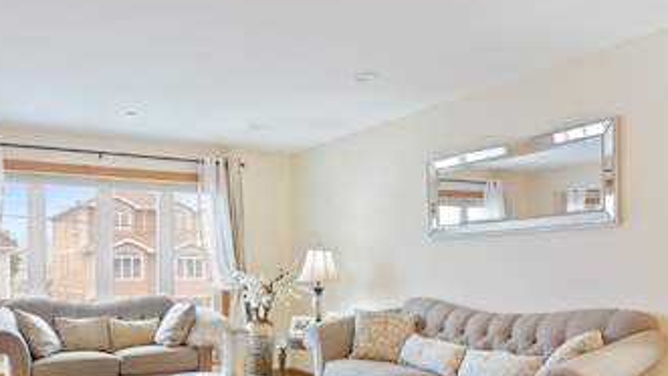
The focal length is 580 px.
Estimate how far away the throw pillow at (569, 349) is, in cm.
308.2
